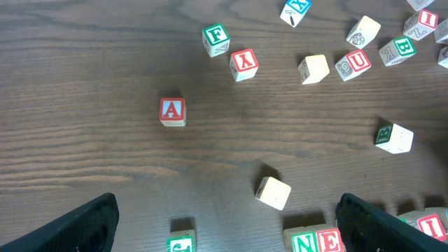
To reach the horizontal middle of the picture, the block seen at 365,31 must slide left.
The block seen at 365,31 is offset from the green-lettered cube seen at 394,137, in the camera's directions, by 1.5 cm left, 16.0 cm up and 3.9 cm forward.
